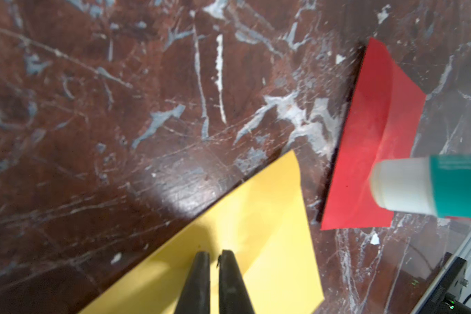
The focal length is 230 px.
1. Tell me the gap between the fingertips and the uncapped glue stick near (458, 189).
about 0.093 meters
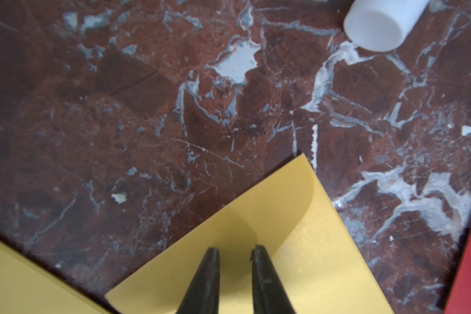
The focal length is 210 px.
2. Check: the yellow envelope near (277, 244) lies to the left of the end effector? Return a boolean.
false
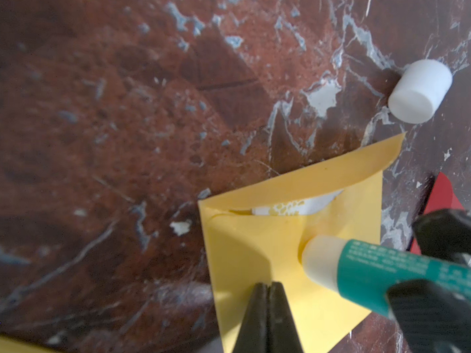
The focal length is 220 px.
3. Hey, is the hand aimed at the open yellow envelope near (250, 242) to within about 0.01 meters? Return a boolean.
false
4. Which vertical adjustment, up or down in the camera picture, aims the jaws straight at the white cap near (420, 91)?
up
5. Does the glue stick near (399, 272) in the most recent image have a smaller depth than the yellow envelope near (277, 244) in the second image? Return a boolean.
true
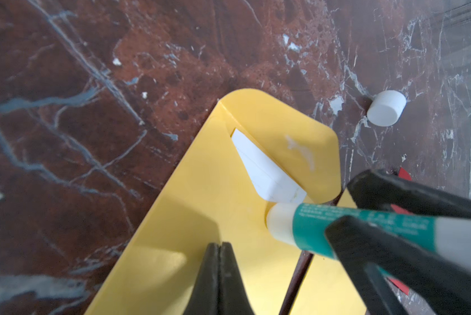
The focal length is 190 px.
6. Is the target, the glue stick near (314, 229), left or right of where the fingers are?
right
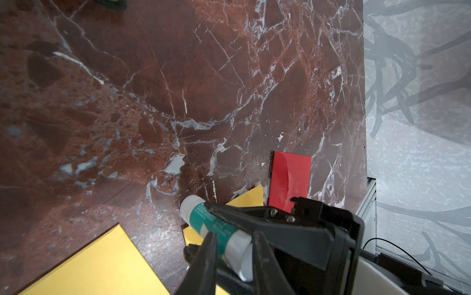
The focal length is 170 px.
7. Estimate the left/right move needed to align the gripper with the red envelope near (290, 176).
0.090 meters right
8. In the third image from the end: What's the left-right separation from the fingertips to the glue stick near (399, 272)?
0.044 meters right
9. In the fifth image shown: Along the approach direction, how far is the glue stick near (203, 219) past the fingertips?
about 0.026 meters
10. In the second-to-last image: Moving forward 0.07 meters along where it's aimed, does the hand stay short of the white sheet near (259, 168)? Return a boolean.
false
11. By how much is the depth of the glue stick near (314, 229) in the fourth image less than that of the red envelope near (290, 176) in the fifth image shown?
0.174 meters
